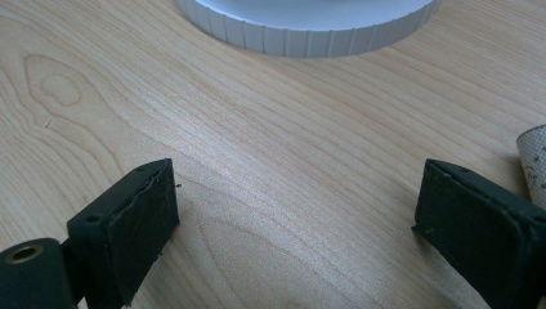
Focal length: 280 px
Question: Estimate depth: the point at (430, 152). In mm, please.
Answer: 110 mm

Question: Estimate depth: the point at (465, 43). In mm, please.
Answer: 139 mm

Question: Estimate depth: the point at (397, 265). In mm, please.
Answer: 90 mm

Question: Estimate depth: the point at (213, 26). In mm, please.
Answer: 138 mm

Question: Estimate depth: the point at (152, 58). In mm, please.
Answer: 135 mm

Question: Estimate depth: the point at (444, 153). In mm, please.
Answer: 110 mm

